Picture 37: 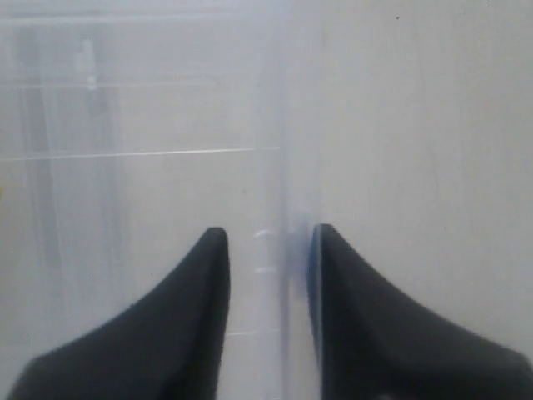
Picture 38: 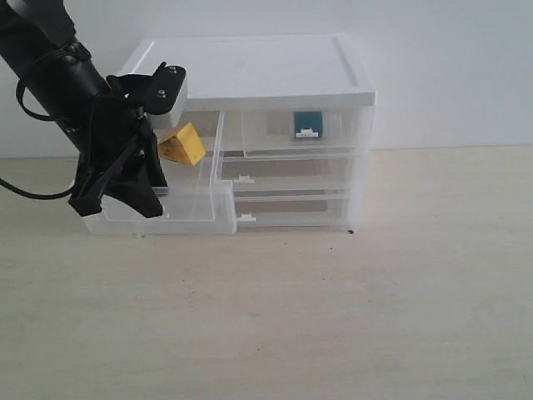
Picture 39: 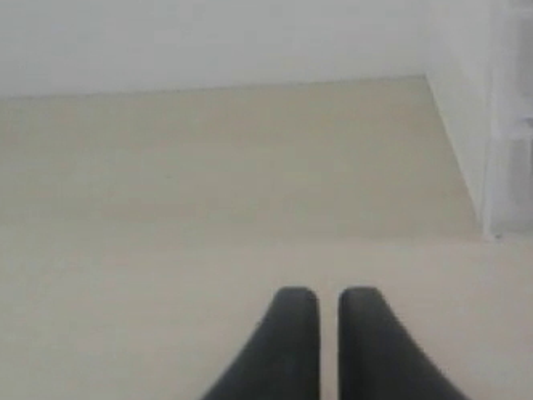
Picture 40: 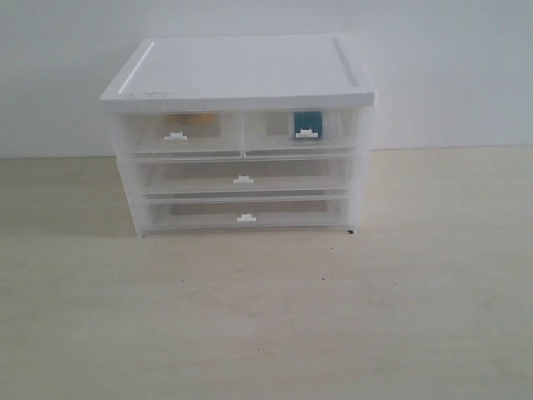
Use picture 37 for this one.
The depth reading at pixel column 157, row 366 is 7.0 centimeters.
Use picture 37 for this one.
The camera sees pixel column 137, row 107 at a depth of 29.0 centimeters.
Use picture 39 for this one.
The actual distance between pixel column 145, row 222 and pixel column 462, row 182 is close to 21.3 centimeters.
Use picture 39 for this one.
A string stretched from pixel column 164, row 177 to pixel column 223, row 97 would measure 13.3 centimeters.
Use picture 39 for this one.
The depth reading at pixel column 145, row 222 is 52.2 centimeters.
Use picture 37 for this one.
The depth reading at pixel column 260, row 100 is 27.9 centimeters.
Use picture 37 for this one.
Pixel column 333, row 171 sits 28.0 centimeters from the camera.
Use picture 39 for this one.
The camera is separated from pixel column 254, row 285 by 45.7 centimeters.
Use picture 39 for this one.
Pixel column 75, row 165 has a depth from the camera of 59.6 centimeters.
